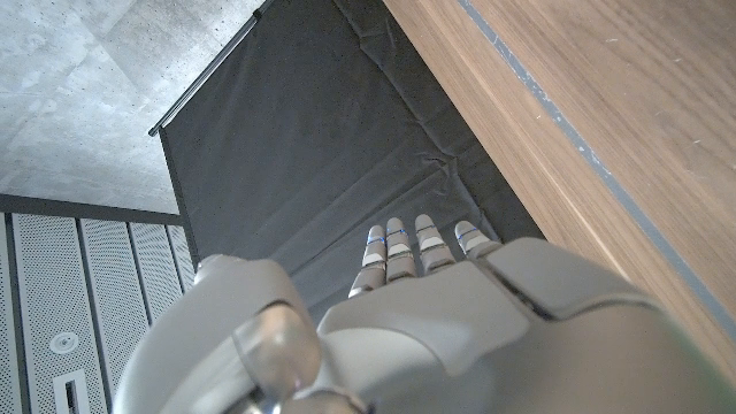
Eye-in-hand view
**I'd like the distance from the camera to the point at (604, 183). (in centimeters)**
26.8 centimeters.

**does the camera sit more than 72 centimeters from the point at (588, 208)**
No.

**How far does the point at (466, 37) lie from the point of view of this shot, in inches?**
14.6 inches.

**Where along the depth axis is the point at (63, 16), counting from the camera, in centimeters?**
71.2 centimeters.

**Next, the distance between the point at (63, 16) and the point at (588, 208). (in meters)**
1.278 meters.

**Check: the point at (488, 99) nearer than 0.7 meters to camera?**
Yes.

